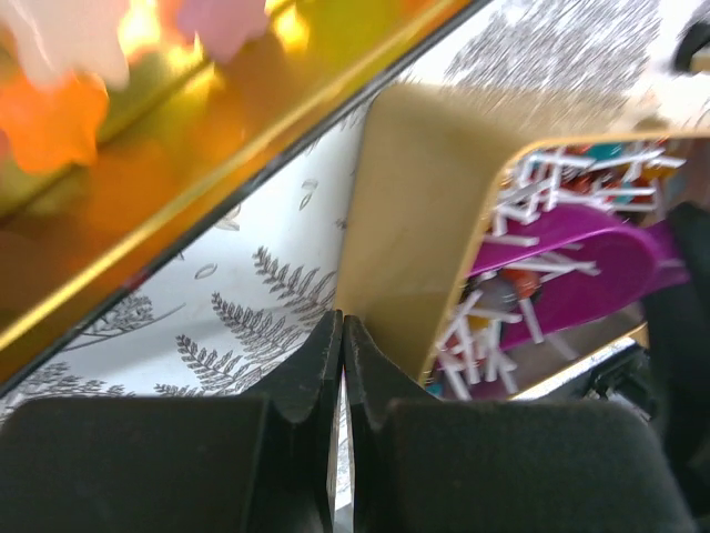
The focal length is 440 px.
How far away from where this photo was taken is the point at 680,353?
0.548ft

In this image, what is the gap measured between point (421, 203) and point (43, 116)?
8.3 cm

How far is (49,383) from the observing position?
121mm

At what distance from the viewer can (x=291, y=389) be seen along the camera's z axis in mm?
82

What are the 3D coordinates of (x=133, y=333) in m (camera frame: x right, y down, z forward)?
(-0.063, 0.019, 0.127)

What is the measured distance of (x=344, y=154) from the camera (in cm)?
13.2

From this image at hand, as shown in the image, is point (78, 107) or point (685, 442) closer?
point (78, 107)

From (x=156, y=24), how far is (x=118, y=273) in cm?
5.9

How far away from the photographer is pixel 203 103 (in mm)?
95

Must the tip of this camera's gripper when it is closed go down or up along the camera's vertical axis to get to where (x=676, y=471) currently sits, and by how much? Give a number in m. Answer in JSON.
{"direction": "down", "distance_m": 0.048}

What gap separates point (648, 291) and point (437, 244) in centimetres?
12.6

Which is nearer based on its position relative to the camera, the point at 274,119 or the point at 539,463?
the point at 539,463

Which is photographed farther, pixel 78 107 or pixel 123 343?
pixel 123 343

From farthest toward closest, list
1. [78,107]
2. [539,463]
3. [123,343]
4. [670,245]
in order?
1. [670,245]
2. [123,343]
3. [78,107]
4. [539,463]

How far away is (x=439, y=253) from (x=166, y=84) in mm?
73

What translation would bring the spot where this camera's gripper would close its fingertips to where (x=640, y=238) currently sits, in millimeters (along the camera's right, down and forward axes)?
(113, -30, 13)

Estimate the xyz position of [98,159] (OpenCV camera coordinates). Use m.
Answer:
(-0.051, -0.023, 0.089)

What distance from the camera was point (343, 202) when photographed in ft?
0.47

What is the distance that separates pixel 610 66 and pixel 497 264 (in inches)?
4.38

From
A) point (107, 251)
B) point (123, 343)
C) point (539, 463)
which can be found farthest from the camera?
point (123, 343)

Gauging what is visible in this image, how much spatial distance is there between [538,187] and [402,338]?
0.07 meters

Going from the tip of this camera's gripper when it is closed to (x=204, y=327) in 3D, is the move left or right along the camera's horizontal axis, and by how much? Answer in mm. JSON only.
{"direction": "left", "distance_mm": 44}

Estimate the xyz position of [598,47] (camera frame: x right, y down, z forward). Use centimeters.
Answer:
(9.9, -8.7, 16.8)

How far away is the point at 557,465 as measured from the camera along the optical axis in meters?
0.03

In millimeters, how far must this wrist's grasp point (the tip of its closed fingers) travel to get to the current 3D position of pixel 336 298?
18

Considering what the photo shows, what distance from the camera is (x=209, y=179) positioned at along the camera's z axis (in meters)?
0.11

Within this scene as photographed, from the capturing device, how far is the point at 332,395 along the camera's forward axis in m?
0.08
